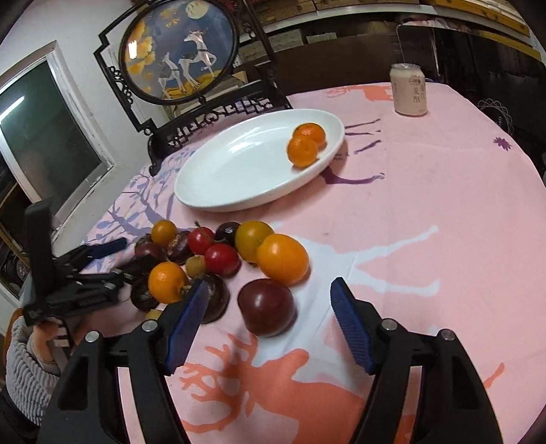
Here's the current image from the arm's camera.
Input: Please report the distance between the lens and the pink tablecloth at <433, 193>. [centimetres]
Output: Approx. 16.9 centimetres.
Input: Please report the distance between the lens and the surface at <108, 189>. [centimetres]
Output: Approx. 108.0 centimetres.
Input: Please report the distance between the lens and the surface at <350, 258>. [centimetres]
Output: Approx. 16.2 centimetres.
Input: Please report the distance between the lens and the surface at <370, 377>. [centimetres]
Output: Approx. 9.6 centimetres.
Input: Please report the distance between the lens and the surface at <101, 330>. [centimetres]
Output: Approx. 19.0 centimetres.
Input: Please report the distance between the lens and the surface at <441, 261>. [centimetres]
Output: Approx. 12.5 centimetres.
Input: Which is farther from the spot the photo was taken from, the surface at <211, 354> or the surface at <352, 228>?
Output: The surface at <352, 228>.
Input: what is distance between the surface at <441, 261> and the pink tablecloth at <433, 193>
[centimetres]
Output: Approx. 7.8 centimetres.
